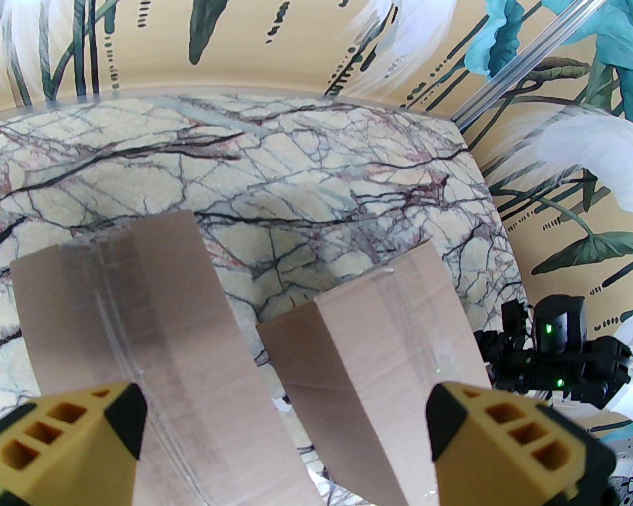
Query: Relative to the hand, does the box located at (359, 357) fall on the left or right?
A) left B) right
Result: B
Query: In the approach direction, what's the distance between the fingertips and the box located at (359, 357)?
A) 13 cm B) 9 cm C) 19 cm D) 27 cm
Result: B
